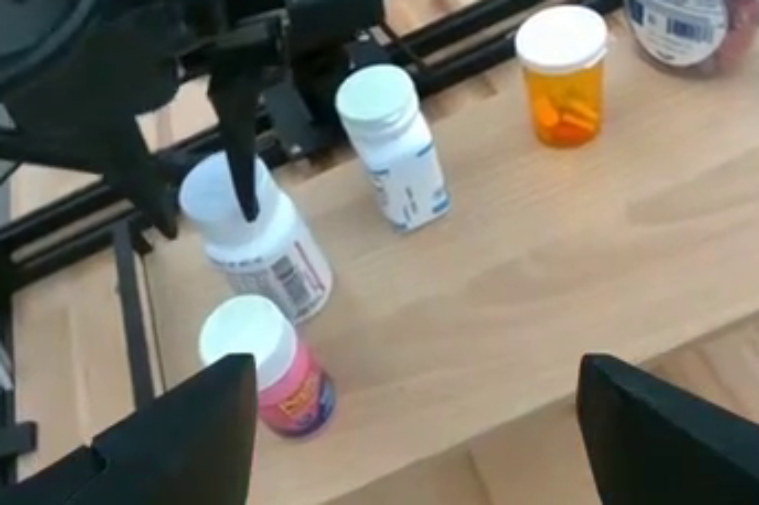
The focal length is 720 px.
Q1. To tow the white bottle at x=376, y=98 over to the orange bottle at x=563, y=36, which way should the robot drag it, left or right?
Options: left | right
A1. right

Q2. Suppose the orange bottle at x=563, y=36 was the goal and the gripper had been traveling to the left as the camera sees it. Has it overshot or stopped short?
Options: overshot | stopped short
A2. overshot

